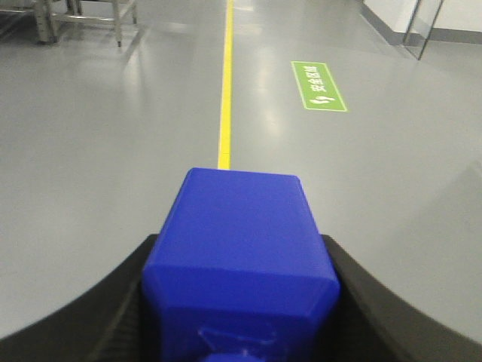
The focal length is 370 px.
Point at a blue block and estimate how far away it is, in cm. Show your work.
Location: (239, 280)
Endpoints: (145, 265), (331, 265)
Span in pixels = 331 - 145 = 186 px
Real span ≈ 4.6 cm
Distance = focal length × real span / span in pixels = 370 × 4.6 / 186 = 9.2 cm
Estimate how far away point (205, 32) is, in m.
3.292
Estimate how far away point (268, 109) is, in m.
2.276
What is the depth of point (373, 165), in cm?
190.3
